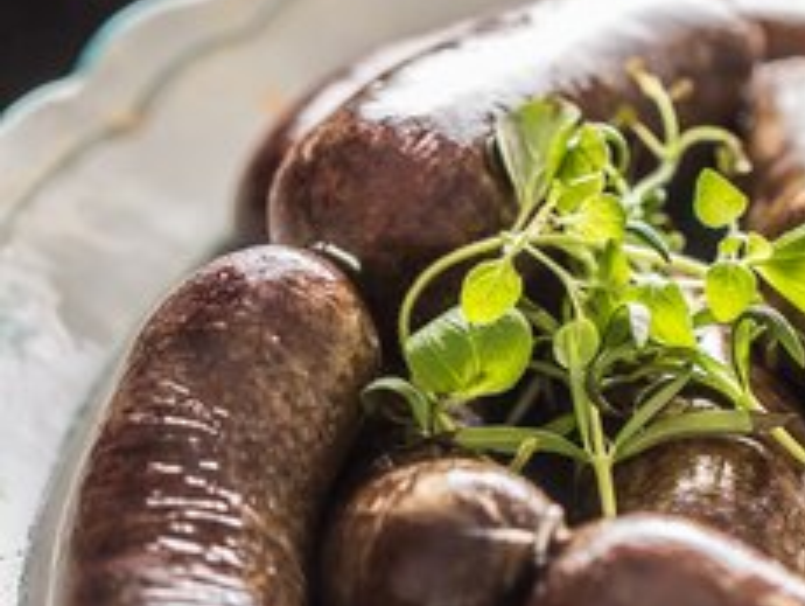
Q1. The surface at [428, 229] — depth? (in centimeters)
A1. 88.1 centimeters.

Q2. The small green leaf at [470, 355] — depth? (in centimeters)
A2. 84.3 centimeters.

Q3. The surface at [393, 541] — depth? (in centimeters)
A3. 81.2 centimeters.

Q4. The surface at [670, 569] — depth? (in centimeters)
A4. 78.1 centimeters.

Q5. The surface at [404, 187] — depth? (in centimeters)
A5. 87.9 centimeters.

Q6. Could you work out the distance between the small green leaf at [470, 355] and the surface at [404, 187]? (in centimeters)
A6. 5.2 centimeters.

